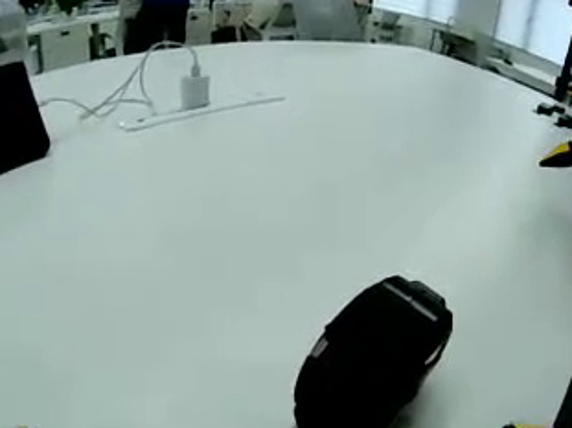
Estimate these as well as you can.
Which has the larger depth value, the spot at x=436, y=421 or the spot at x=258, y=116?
the spot at x=258, y=116
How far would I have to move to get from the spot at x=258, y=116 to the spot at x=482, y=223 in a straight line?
0.368 metres
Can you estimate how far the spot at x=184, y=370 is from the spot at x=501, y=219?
0.380 metres
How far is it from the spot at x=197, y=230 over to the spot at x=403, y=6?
6.242 metres
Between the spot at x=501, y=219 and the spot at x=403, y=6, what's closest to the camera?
the spot at x=501, y=219
